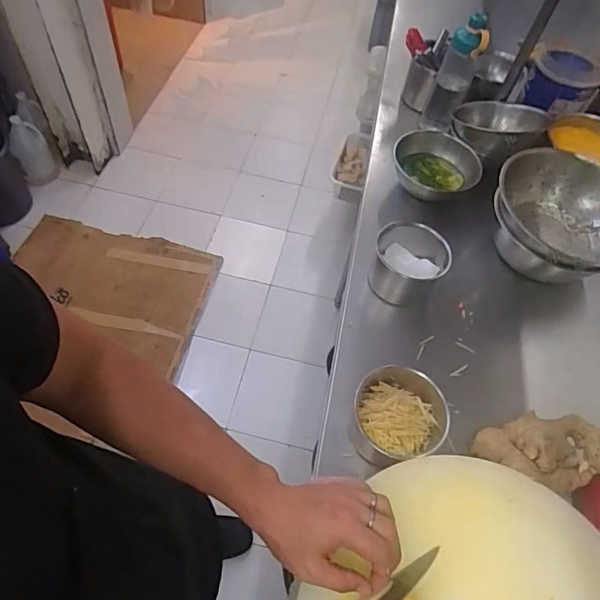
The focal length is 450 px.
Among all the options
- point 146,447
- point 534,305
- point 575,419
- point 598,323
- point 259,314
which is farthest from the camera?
point 259,314

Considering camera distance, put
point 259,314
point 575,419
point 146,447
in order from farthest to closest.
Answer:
point 259,314, point 575,419, point 146,447

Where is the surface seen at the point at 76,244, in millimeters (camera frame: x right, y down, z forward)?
(-887, -220, 1755)

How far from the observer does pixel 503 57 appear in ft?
3.724

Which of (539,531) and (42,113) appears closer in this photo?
(539,531)

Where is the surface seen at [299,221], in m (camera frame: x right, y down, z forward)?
(-0.004, -0.334, 1.911)

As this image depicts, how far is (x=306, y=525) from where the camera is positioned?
1.325 ft

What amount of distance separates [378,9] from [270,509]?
271.8 centimetres

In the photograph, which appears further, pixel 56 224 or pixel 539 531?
pixel 56 224

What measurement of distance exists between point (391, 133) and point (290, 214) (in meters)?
0.937

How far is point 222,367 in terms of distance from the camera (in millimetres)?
1559

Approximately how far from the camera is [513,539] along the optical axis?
0.478m

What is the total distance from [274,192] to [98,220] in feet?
2.510

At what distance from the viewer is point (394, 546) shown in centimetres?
42.2

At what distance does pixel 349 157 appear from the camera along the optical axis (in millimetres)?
1829

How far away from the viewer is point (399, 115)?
1115 mm

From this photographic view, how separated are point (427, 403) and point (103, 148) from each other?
179.7 cm

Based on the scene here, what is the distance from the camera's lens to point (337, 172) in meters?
1.828

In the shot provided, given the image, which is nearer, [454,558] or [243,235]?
[454,558]

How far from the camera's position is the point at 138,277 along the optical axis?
170.8cm

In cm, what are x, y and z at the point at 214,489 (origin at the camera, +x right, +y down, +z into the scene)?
(-8.1, 18.0, 42.1)

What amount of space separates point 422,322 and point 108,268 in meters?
1.363

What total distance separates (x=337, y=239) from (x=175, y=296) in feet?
2.235
